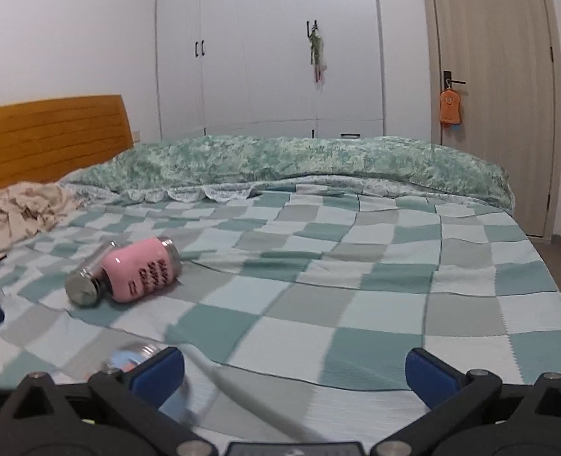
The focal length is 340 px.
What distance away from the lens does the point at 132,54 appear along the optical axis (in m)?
2.15

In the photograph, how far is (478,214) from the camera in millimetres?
720

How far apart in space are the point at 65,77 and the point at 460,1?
2451 mm

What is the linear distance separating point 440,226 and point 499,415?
0.66 m

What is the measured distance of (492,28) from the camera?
154.3 cm

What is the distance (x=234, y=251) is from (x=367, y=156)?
0.57 m

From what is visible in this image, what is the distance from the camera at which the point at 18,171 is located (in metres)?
1.32

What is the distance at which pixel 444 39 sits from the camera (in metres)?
1.69

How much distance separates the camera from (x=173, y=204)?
1.04 meters

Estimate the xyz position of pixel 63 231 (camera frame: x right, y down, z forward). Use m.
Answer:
(-0.689, -0.009, 0.924)

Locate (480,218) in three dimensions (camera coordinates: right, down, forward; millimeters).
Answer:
(459, -33, 691)

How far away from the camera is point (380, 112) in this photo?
1.98 m

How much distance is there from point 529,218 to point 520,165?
0.36m

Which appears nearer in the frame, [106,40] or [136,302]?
[136,302]

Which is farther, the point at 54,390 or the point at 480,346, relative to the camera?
the point at 480,346

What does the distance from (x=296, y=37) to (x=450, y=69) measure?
1.00 metres

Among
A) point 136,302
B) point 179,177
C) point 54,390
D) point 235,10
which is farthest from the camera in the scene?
point 235,10

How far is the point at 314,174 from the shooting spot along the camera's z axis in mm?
1023

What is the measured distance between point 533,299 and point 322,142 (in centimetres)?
88.4

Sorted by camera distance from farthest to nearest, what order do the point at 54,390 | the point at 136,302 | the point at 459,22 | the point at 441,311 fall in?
the point at 459,22 > the point at 136,302 > the point at 441,311 > the point at 54,390

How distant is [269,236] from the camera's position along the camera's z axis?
689 mm

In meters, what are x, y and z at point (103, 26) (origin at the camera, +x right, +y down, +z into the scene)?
(-1.228, -1.434, 1.818)

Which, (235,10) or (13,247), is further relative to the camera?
(235,10)
